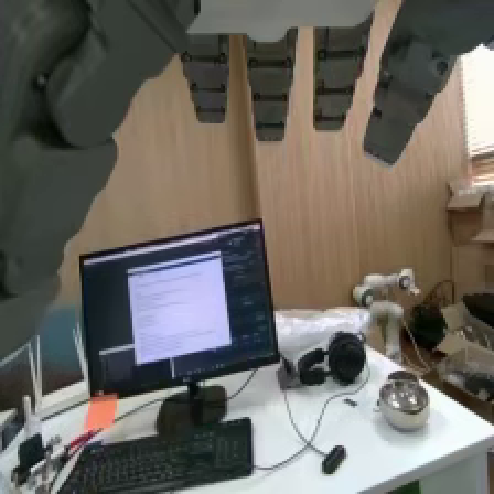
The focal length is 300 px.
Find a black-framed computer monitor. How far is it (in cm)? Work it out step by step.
Position in the image: (192, 309)
Edges: (87, 343), (273, 319)
Size in the image = sqrt((273 - 87)^2 + (343 - 319)^2) = 188 px
Real size: about 54.1 cm
Depth = focal length * real size / size in the image = 300 * 54.1 / 188 = 86.3 cm
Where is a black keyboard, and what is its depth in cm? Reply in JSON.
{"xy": [219, 450], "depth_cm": 71.0}
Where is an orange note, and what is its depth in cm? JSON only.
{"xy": [102, 413], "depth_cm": 81.8}
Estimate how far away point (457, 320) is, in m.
2.40
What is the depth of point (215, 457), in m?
0.70
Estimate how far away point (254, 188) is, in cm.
260.0
